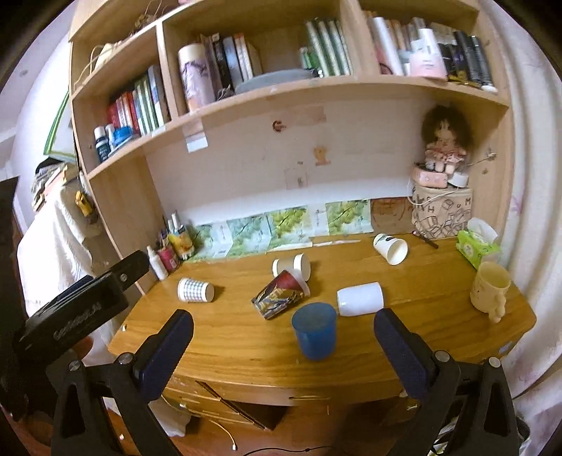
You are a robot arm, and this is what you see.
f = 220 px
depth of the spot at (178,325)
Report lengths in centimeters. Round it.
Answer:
9 centimeters
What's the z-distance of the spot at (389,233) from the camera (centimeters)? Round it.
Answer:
68 centimeters
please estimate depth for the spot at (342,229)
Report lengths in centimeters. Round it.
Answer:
75 centimeters
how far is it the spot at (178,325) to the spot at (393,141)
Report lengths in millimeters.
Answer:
732 millimeters
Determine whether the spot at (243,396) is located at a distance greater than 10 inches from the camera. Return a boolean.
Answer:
true
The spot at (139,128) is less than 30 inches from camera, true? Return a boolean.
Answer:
true
